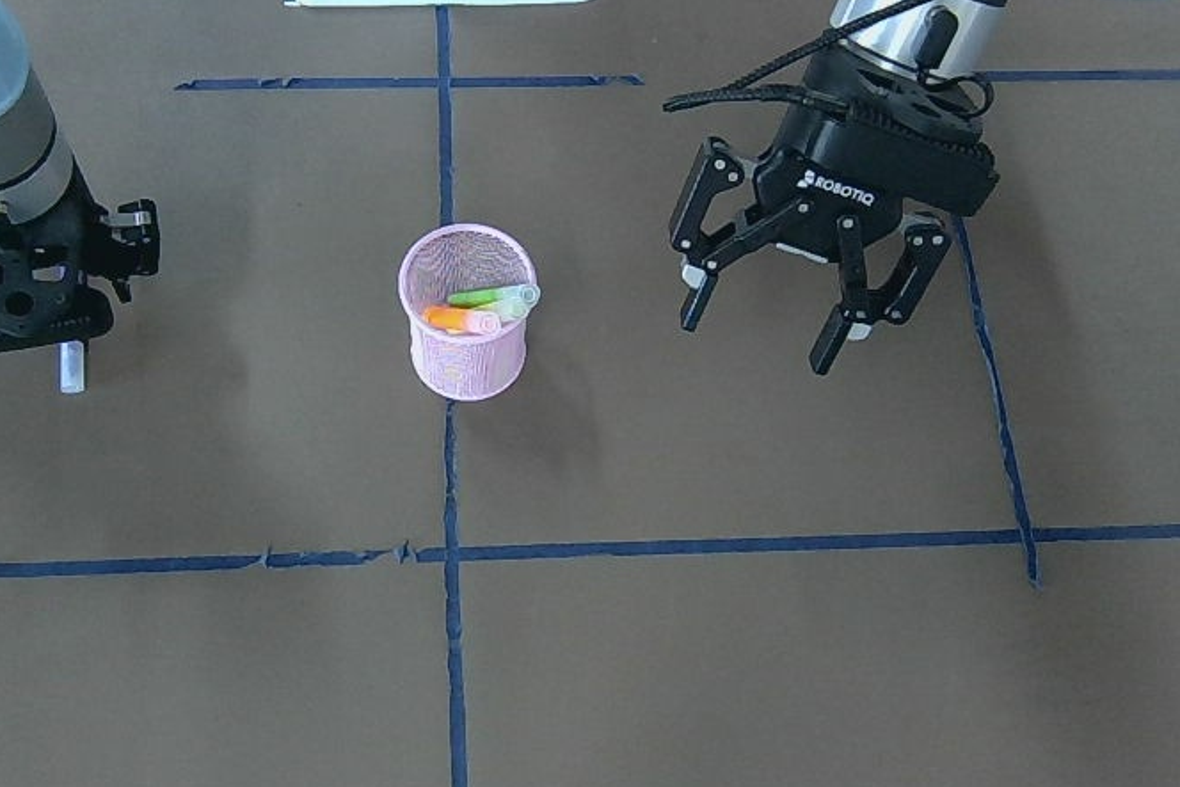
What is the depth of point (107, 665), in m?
0.791
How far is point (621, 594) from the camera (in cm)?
82.7
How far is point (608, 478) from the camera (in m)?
0.859
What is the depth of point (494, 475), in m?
0.858
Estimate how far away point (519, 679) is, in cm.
80.0
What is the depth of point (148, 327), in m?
0.890
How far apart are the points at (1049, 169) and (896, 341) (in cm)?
21.3
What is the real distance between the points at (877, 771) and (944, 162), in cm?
41.6
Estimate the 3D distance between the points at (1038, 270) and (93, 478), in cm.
71.7
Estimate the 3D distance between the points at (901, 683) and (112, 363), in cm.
59.1
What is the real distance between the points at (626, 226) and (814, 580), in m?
0.304
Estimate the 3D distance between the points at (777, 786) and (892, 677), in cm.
10.8
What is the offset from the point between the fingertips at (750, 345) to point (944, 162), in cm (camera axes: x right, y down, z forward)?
6.0, -7.4, -15.6
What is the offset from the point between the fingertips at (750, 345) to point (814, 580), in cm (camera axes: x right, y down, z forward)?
6.7, 15.4, 13.3
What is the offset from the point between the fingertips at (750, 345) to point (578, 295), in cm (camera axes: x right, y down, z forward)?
-9.2, -4.8, 21.4
